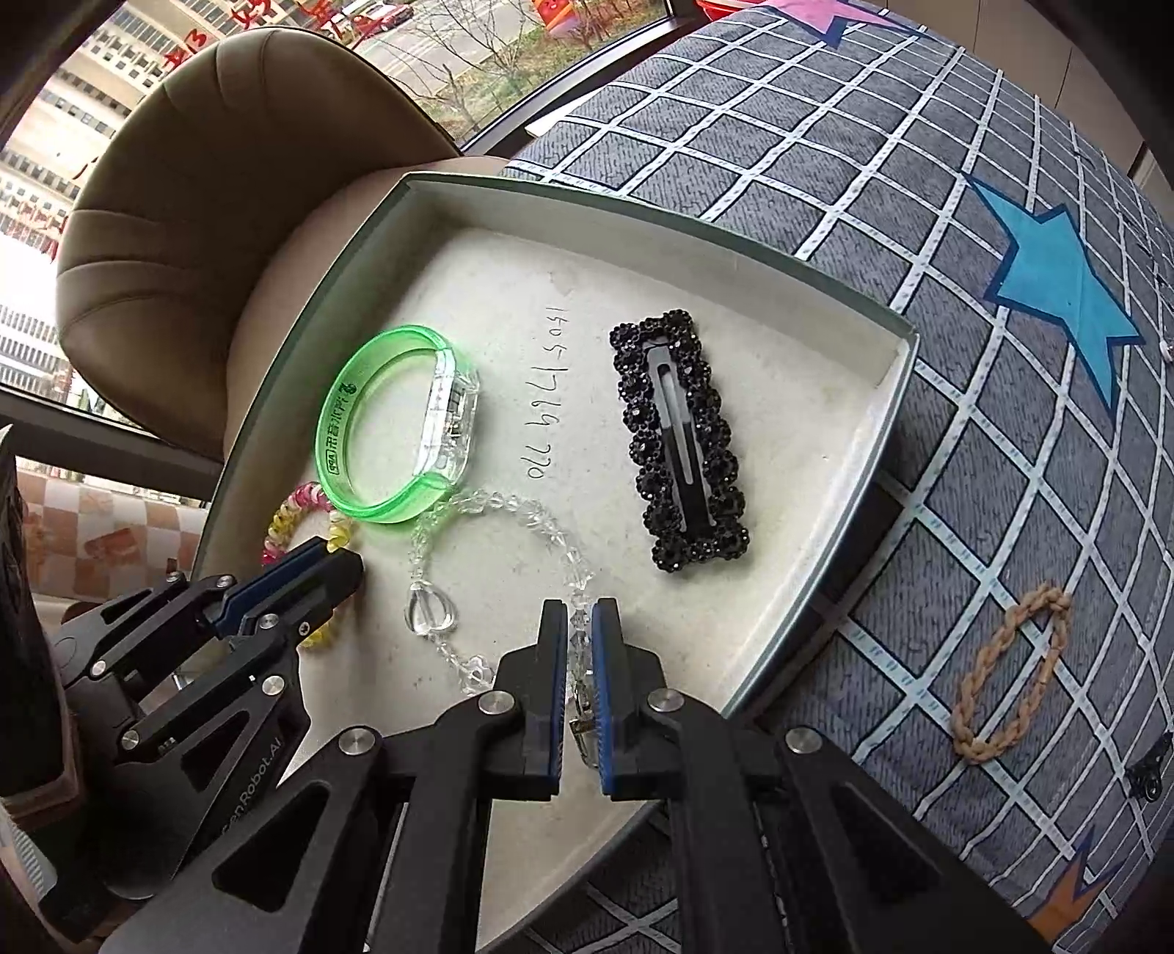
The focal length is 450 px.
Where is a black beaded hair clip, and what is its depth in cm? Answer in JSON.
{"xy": [695, 508], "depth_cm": 12.3}
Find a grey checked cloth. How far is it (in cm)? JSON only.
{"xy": [837, 157], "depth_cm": 13.2}
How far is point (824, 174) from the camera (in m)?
0.133
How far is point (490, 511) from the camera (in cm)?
14.8
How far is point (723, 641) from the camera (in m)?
0.122
